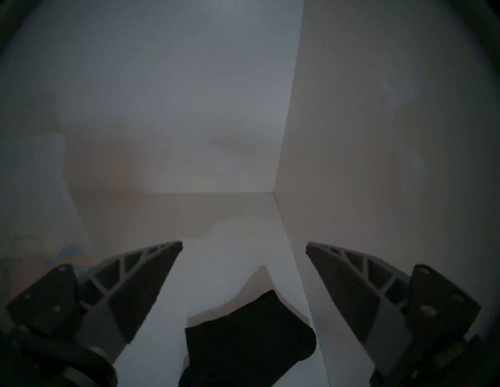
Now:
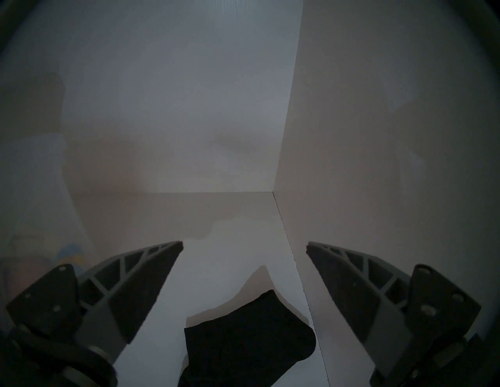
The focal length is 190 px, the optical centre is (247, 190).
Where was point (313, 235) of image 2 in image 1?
[313, 235]
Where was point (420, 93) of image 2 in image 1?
[420, 94]
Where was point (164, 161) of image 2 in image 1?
[165, 161]
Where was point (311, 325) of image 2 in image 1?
[311, 324]
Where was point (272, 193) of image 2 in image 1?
[272, 193]
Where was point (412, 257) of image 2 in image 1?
[413, 258]
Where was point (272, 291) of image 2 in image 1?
[272, 291]
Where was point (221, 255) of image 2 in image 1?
[221, 255]
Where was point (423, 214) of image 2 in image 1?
[423, 214]
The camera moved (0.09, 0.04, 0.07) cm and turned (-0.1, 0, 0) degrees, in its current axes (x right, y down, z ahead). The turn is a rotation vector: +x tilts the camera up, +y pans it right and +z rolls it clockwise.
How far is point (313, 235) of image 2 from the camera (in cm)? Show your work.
Same point in image 1: (313, 235)
Lens distortion: small
Without the rotation = (313, 235) rotated by (0.1, 0, 0) degrees = (313, 235)
Disparity in x = 313 - 313 = 0 px, too small to triangulate
Estimated depth ≈ 28.7 cm
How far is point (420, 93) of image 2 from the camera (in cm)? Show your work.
Same point in image 1: (420, 94)
Lens distortion: too large to triangulate
Estimated depth ≈ 11.0 cm
